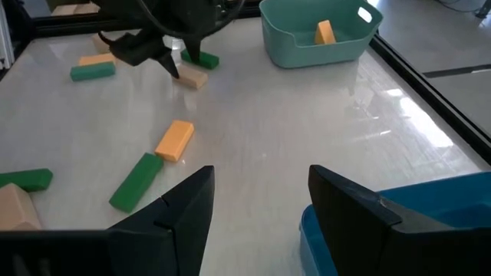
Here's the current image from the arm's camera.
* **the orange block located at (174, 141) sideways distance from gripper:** 10.3 cm to the left
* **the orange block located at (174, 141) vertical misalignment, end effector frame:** 6.8 cm down
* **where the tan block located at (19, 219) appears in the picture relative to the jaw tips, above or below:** below
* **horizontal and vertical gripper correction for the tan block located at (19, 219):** 23.6 cm to the left, then 11.1 cm down
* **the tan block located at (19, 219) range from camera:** 24.8 cm
